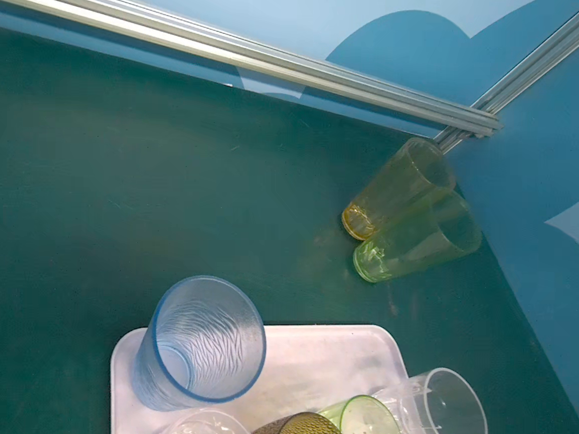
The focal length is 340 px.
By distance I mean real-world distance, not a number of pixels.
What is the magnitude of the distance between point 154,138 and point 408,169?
1.108ft

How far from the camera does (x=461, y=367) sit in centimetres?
56.1

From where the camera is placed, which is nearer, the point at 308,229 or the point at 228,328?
the point at 228,328

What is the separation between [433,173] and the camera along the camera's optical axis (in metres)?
0.526

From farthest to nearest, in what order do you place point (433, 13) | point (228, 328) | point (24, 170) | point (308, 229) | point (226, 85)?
point (433, 13), point (226, 85), point (308, 229), point (24, 170), point (228, 328)

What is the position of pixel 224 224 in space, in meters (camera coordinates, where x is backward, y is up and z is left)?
(-0.444, -0.011, 0.089)

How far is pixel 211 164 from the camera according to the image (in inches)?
19.14

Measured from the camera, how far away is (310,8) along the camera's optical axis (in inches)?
23.12

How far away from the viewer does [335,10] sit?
608mm

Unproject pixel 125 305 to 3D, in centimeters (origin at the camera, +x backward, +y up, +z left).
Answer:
(-31.5, -8.5, 16.9)

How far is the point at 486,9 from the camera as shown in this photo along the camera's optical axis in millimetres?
723

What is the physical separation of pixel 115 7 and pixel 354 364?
1.708 ft

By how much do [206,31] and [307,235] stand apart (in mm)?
309

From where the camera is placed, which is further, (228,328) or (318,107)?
(318,107)

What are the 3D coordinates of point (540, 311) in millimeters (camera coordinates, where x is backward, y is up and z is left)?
(-742, -173, -452)

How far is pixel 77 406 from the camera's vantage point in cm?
24.6

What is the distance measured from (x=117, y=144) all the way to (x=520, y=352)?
727mm

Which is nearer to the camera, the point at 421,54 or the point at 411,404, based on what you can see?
the point at 411,404

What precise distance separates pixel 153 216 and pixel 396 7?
1.691 feet

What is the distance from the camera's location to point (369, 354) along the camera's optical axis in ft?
1.541

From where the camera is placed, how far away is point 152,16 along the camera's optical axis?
17.90 inches

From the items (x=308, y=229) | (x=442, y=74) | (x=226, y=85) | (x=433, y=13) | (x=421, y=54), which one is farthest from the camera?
(x=442, y=74)

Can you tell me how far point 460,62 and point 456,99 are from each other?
9.6cm
